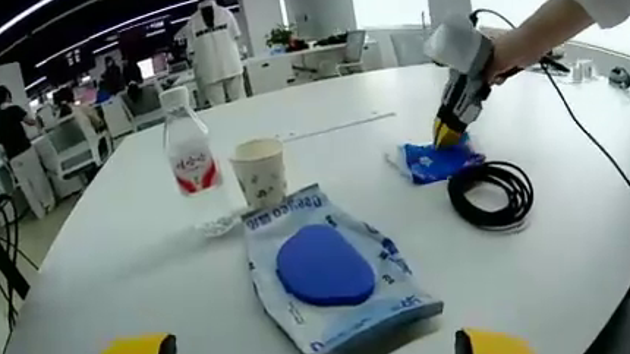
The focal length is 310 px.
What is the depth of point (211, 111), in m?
1.002
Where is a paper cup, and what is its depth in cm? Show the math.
Position in the image: (249, 160)
Edge pixels: (236, 176), (284, 171)
Size in the image = sqrt((284 - 236)**2 + (176 - 171)**2) = 48 px
True size ~ 5.5 cm
Depth = focal length * true size / size in the image = 310 * 5.5 / 48 = 35.5 cm
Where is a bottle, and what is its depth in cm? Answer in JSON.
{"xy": [194, 166], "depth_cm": 30.3}
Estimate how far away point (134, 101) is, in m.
2.280
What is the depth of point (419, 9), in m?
3.001
